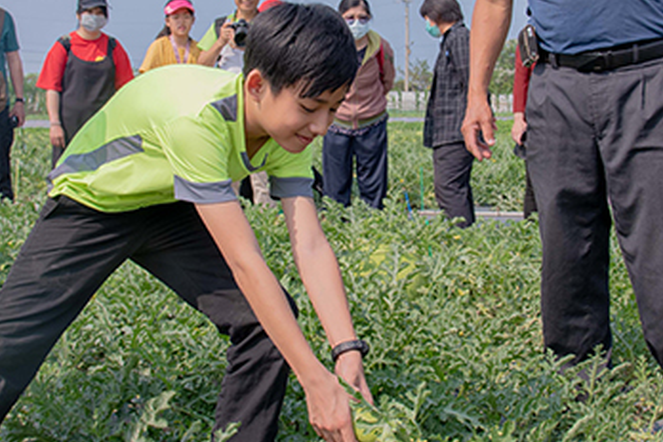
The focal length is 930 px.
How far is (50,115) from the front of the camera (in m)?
7.50

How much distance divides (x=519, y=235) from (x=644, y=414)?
205cm

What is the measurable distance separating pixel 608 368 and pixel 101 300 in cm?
197

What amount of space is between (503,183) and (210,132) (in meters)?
8.48

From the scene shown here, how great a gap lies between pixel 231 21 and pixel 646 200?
4196 mm

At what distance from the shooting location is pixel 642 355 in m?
3.56

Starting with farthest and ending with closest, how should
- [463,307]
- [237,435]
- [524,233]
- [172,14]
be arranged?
[172,14]
[524,233]
[463,307]
[237,435]

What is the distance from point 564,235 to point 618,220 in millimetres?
194

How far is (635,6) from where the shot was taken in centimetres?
297

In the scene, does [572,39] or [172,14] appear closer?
[572,39]

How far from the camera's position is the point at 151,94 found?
2401mm

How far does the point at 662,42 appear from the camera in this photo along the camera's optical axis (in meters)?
2.97

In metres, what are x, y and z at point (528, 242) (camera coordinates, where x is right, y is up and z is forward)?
(1.08, -0.11, 5.10)

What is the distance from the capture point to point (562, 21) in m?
3.10

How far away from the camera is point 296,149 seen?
2341 millimetres

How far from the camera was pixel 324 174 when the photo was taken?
7.00 meters

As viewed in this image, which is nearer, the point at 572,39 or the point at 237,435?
the point at 237,435

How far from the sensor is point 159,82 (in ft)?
7.97

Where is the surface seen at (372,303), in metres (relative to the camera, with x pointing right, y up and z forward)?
(0.14, -0.28, 3.29)

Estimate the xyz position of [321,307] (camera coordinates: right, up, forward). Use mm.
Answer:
(-26, -216, 2392)

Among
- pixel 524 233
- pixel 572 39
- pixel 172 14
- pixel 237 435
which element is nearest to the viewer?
pixel 237 435

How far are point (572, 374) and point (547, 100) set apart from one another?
0.92m

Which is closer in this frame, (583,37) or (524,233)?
(583,37)
